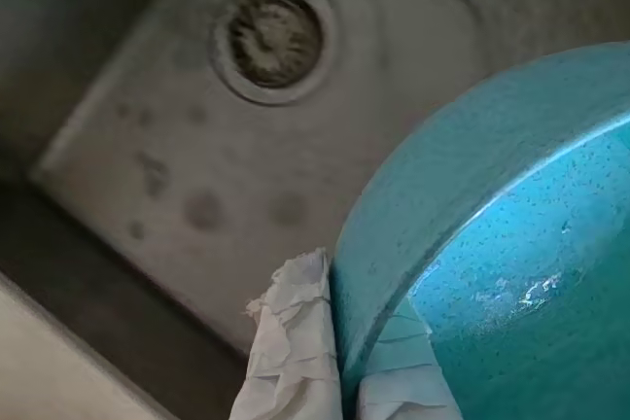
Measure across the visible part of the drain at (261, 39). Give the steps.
Actual size ≈ 10.4 cm
Edge pixels: (213, 39), (334, 39)
Size in pixels = 334 − 213 = 121 px
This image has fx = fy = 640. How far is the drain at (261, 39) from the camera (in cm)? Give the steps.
Distance from the camera = focal length × actual size ÷ size in pixels = 640 × 10.4 ÷ 121 = 55.0 cm
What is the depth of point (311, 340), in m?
0.096
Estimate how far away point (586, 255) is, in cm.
15.3
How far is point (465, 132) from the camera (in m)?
0.101
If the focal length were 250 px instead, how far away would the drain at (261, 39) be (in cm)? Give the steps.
Distance from the camera = focal length × actual size ÷ size in pixels = 250 × 10.4 ÷ 121 = 21.5 cm
